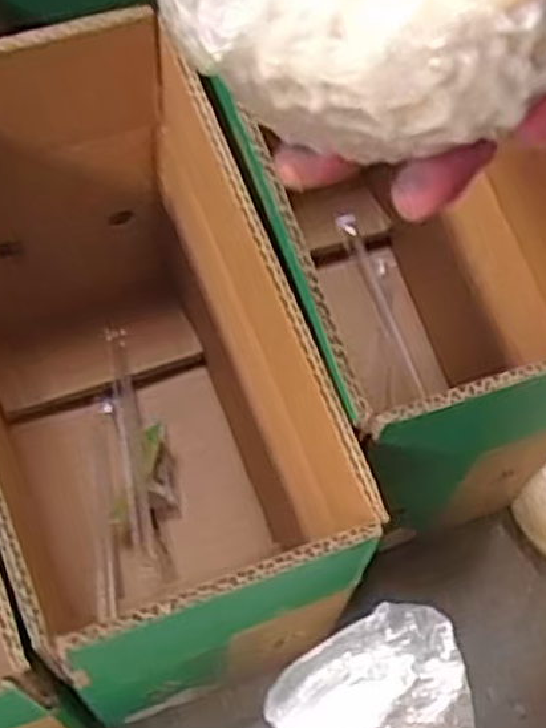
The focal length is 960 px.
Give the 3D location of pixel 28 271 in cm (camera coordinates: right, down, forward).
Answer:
(-14.4, -5.1, 59.1)

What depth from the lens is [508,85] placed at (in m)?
0.276

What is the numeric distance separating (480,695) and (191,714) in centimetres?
17.1

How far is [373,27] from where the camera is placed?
0.843 feet

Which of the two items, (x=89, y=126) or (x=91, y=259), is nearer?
(x=89, y=126)

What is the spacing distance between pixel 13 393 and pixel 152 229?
13.2 centimetres

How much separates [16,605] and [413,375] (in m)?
0.370

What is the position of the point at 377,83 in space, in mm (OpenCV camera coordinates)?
(28, -71, 267)

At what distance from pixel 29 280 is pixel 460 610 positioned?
326mm

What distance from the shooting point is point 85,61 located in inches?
19.05

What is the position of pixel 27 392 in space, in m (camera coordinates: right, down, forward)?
(-0.152, 0.020, 0.607)

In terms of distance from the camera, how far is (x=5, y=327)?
2.025ft

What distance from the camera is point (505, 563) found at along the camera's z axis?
582 mm

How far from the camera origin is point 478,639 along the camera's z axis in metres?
0.557

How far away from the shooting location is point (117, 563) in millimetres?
559

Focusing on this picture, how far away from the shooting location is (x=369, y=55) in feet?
0.854

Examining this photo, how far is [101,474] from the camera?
59.7cm

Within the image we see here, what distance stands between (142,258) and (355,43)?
0.387 meters

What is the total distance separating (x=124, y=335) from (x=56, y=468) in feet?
0.313
